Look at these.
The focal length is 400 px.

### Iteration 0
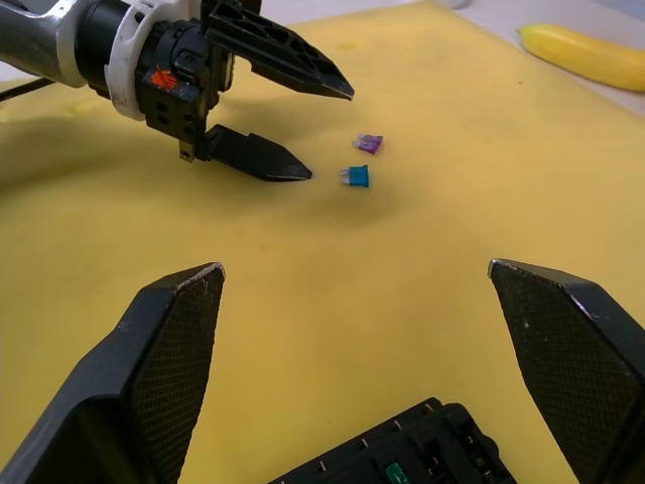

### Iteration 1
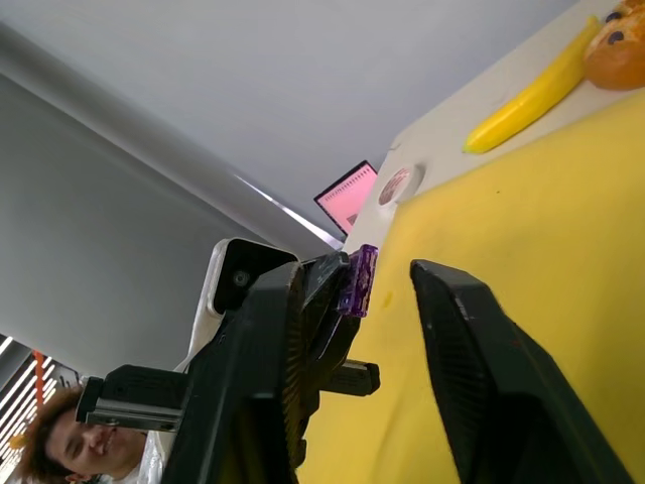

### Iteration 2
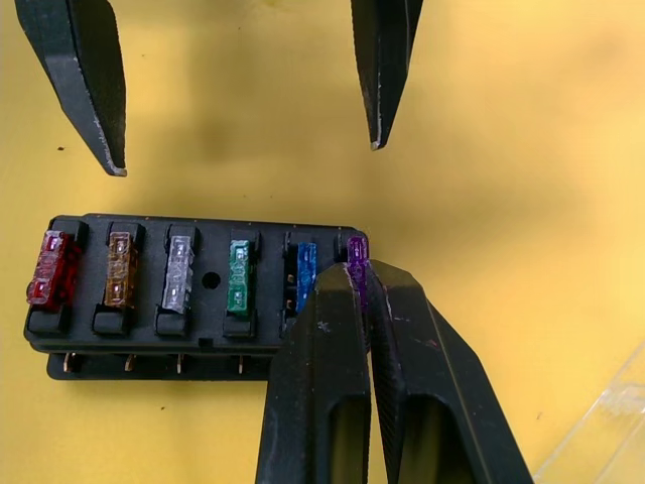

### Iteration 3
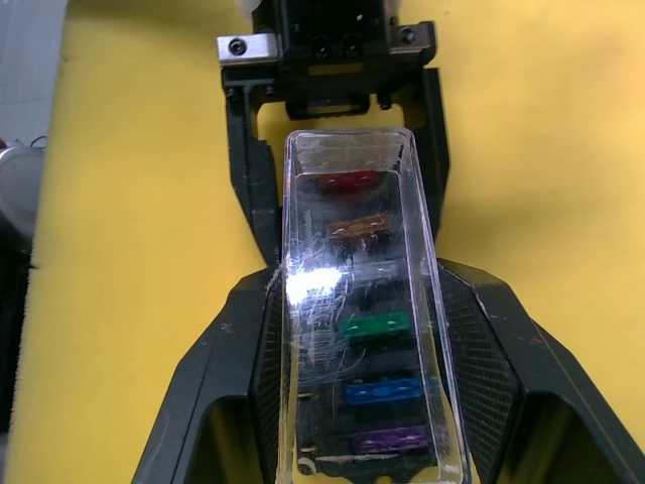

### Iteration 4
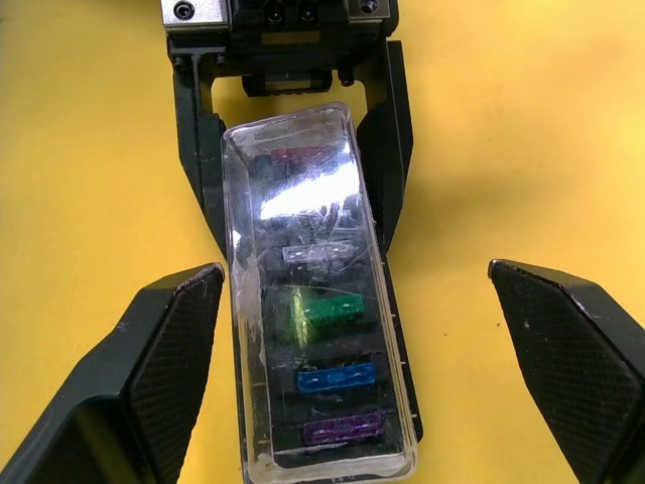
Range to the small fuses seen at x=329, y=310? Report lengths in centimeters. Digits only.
10.6

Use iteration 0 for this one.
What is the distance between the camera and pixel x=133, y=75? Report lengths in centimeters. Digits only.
19.6

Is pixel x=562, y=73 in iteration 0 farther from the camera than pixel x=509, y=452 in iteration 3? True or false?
True

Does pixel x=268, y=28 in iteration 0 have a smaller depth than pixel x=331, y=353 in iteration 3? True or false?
False

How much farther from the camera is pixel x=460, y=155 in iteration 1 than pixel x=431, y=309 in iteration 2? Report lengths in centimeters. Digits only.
50.3

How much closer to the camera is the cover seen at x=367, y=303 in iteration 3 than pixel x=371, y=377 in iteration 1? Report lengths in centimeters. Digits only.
8.3

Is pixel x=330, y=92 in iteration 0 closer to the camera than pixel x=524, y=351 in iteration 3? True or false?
False

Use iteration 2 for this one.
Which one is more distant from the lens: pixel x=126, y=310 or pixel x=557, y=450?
pixel x=557, y=450

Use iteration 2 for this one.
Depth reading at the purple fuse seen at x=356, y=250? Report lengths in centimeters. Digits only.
11.0

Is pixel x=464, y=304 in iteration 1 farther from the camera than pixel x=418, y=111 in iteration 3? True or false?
False

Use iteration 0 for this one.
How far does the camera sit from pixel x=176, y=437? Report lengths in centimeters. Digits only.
7.3

